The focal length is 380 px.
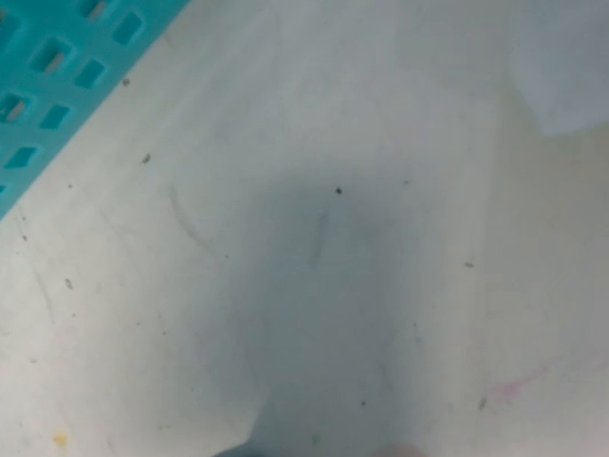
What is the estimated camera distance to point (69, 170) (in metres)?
0.094

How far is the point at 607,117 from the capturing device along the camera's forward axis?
0.091 meters

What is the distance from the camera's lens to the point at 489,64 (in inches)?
3.60

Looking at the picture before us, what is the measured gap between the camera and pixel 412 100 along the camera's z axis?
3.62 inches

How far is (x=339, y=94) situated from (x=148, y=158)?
48 mm

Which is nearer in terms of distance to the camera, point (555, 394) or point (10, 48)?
point (10, 48)

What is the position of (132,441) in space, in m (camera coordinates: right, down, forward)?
(-0.047, 0.055, 0.094)

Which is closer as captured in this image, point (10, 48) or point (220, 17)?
point (10, 48)

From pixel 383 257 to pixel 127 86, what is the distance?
73 millimetres

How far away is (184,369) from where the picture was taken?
93 mm

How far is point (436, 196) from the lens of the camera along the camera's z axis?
9.2 centimetres

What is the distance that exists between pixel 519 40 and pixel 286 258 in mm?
64

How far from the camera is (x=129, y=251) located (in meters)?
0.094

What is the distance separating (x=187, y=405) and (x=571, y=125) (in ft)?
0.345

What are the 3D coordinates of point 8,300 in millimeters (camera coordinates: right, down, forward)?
(-83, 19, 95)

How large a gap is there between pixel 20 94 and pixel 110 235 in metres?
0.036

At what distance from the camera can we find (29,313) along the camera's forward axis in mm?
95

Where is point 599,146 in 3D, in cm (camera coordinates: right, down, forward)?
(5.9, -1.5, 9.1)

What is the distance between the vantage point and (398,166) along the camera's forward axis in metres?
0.092

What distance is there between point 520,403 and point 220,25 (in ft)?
0.347
